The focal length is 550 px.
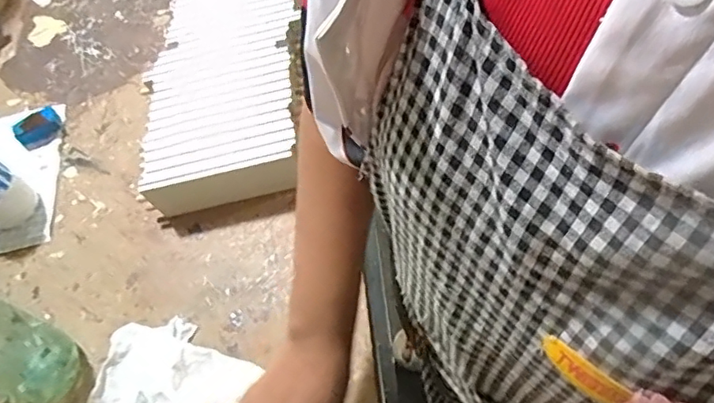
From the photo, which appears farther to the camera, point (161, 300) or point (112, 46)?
point (112, 46)

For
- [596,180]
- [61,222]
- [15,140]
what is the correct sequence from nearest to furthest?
[596,180] → [61,222] → [15,140]

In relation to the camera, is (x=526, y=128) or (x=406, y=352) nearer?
(x=526, y=128)

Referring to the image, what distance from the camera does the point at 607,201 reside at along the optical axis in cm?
19.5

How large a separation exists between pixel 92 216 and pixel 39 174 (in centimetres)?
12.3

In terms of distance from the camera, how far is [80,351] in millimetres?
619

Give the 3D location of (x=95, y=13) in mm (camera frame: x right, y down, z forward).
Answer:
(-443, -320, 942)

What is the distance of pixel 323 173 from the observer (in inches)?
17.81

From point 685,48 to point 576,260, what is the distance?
90 mm

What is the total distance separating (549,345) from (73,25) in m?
0.967

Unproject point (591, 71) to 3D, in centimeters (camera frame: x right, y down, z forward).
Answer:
(7.8, -4.3, 17.8)

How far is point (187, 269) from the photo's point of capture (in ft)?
2.124

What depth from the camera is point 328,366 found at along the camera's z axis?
448 mm

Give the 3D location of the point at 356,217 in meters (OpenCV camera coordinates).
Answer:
(0.000, 0.012, 0.457)

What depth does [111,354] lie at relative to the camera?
1.959 ft

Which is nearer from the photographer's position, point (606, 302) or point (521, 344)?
point (606, 302)

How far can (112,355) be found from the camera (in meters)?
0.596

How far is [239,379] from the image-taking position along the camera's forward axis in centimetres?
55.1

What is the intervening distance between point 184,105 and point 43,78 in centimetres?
34.9

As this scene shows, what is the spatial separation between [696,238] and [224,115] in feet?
1.863

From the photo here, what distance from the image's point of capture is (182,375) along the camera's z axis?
22.12 inches

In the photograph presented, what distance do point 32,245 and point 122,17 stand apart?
1.360ft

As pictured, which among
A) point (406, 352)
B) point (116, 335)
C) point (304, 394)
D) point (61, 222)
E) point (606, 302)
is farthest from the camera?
point (406, 352)
